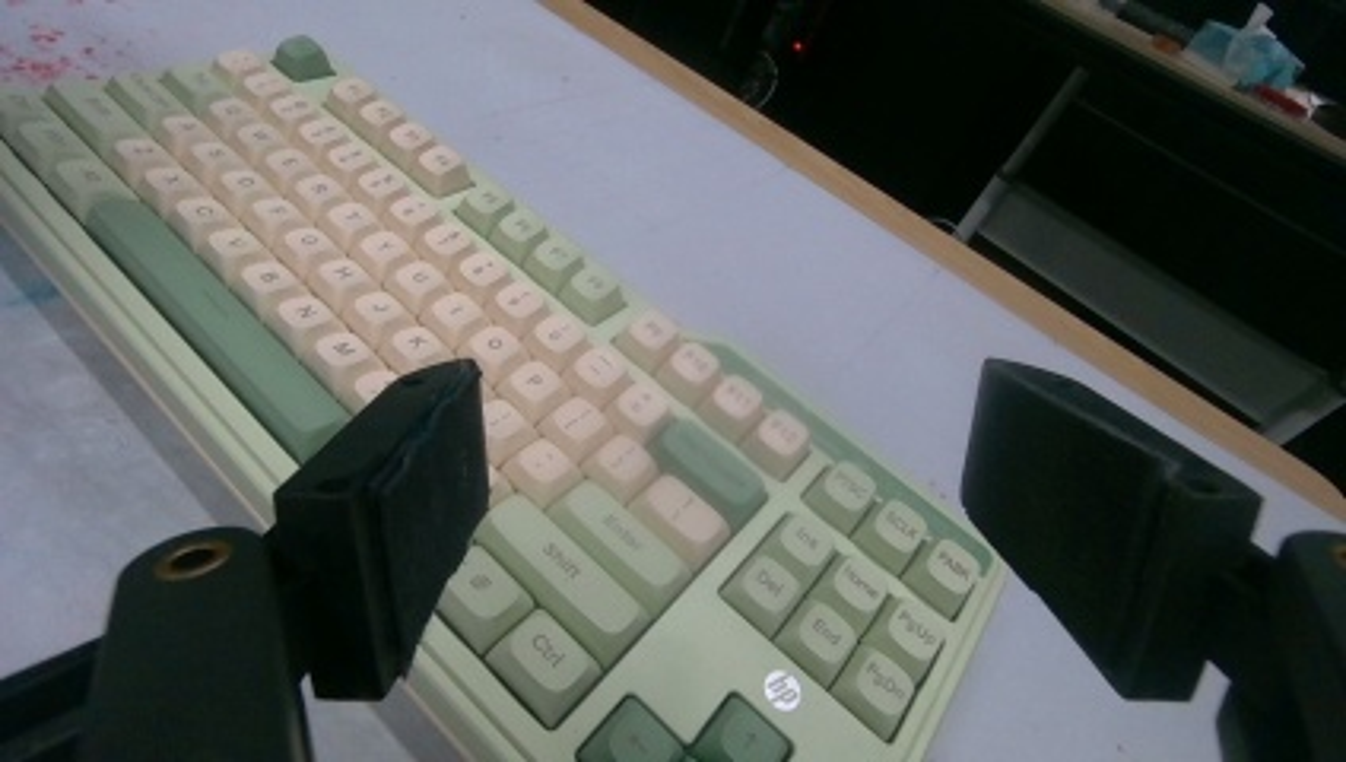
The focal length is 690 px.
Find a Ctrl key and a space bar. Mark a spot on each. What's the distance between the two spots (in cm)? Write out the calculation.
Ctrl key: at (541, 658), depth ≈ 15.9 cm
Space bar: at (299, 414), depth ≈ 18.5 cm
Offset across the image ≈ 8.9 cm
Depth offset = 18.5 - 15.9 = 2.6 cm
Straight-line distance = √(offset across the image² + depth offset²) = √(8.9² + 2.6²) = 9.3 cm
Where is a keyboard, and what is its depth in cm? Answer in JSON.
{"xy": [715, 601], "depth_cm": 18.9}
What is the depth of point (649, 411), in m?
0.22
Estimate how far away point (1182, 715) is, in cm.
24.6
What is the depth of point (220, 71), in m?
0.28
